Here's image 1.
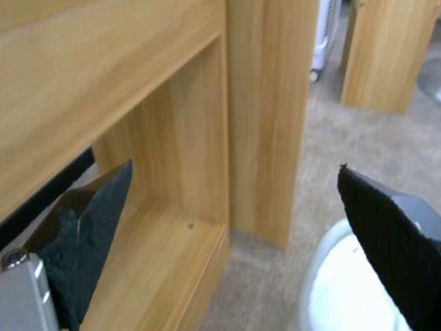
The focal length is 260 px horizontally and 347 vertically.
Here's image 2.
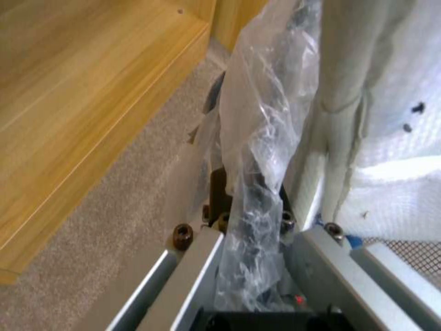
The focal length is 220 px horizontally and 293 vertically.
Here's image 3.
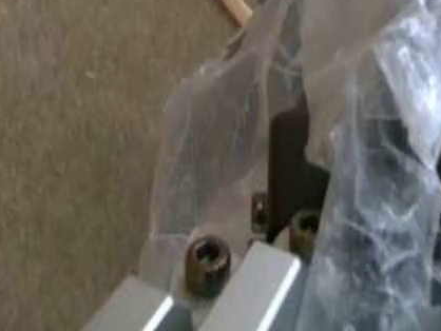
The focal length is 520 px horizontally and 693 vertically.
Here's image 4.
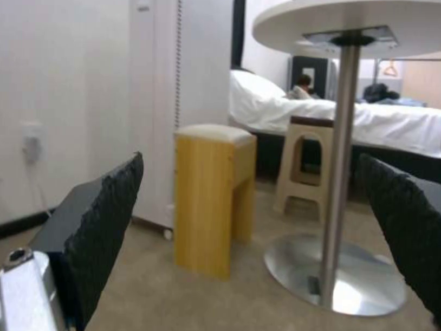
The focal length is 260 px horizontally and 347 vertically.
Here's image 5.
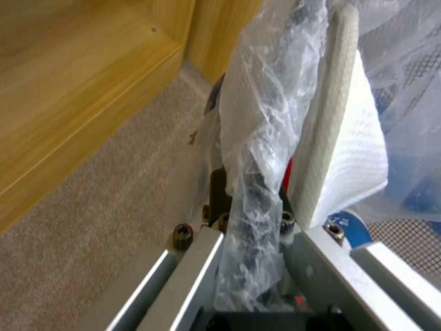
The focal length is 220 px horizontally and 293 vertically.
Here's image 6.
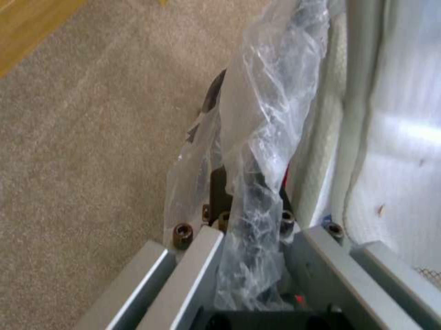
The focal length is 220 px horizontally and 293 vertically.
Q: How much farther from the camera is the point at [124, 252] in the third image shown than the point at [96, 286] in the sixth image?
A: 8.1 centimeters
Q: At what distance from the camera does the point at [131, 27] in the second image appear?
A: About 51.6 centimeters
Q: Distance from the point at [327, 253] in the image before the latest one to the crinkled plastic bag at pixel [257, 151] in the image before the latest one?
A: About 4.1 centimeters
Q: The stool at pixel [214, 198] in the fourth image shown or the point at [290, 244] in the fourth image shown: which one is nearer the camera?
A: The stool at pixel [214, 198] in the fourth image shown
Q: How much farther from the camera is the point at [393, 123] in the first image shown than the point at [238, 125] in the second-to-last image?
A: 86.2 centimeters
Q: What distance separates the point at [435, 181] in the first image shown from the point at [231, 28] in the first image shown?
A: About 70.2 centimeters
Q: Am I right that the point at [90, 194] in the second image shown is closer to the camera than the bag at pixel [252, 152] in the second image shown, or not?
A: No
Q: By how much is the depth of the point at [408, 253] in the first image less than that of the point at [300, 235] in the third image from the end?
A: 132.4 centimeters
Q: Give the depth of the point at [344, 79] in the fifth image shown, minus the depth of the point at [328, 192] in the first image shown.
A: -65.8 centimeters
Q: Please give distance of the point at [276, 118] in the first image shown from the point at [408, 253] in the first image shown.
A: About 44.7 centimeters
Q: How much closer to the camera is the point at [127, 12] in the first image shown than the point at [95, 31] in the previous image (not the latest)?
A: 27.1 centimeters
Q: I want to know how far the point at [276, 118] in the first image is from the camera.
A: About 51.7 centimeters
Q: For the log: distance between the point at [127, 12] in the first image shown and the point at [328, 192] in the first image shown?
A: About 68.0 centimeters
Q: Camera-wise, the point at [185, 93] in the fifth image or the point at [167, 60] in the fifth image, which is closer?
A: The point at [167, 60] in the fifth image
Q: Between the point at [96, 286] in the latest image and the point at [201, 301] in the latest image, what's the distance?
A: About 40.4 centimeters
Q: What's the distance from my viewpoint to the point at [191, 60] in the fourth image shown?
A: About 122.0 centimeters
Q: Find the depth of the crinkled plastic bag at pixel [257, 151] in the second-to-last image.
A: About 10.0 centimeters
